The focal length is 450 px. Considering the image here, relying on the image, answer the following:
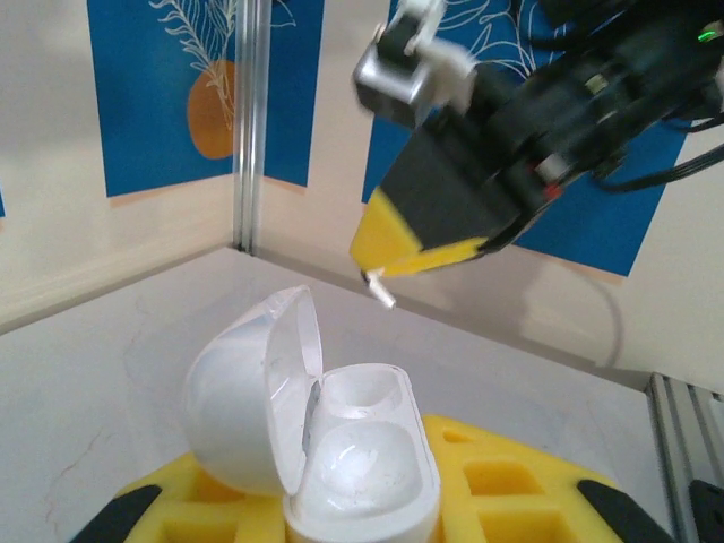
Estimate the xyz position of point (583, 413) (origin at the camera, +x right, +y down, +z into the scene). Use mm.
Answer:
(261, 171, 524)

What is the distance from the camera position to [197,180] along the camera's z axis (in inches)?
29.45

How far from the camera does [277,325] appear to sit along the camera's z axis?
0.228 ft

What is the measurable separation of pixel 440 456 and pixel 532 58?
63.4cm

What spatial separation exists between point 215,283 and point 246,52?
0.39 metres

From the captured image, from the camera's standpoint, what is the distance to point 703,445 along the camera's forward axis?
0.50 meters

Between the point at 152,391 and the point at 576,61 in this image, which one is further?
the point at 152,391

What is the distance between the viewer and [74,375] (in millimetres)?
468

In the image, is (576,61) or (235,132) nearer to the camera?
(576,61)

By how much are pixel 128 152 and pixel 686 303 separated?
2.585ft

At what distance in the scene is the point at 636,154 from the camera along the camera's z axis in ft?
1.83

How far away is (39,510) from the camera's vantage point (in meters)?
0.33

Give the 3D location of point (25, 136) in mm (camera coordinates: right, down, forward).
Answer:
(-382, -150, 498)

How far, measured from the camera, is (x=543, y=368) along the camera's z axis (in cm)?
60.0

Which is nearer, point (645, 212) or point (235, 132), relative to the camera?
point (645, 212)

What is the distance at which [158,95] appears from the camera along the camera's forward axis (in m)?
0.64

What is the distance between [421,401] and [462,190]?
36.3 cm

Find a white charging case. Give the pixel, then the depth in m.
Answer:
(360, 470), 0.060 m
